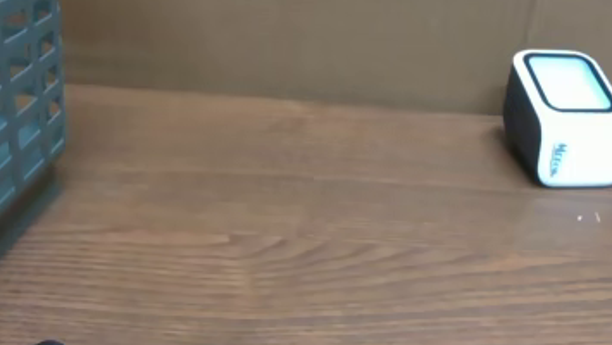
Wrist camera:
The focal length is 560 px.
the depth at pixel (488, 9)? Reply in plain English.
Close to 22.2 inches.
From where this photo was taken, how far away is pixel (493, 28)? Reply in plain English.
It's about 22.6 inches away.
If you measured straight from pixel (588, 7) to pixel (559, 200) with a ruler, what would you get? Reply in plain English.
That's roughly 8.9 inches.
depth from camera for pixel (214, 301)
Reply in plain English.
About 13.9 inches.
